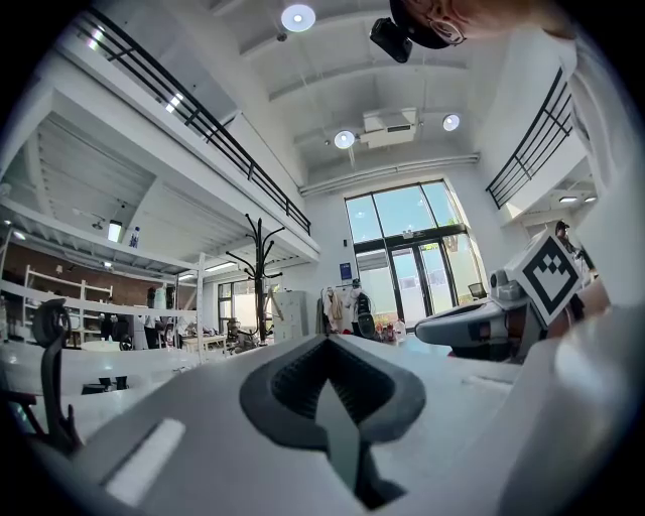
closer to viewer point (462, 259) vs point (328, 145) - Point (462, 259)
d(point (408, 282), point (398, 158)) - 3.7 meters
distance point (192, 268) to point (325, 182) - 4.2 meters
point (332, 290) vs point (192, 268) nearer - Point (192, 268)
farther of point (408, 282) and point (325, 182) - Point (325, 182)
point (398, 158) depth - 3.9 meters
